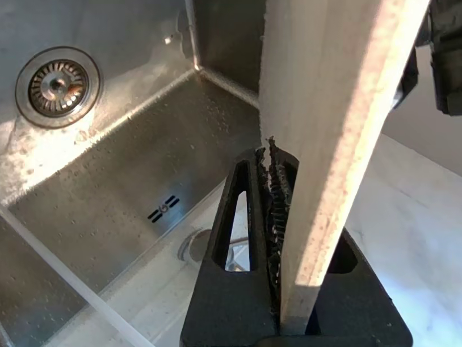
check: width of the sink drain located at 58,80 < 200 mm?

yes

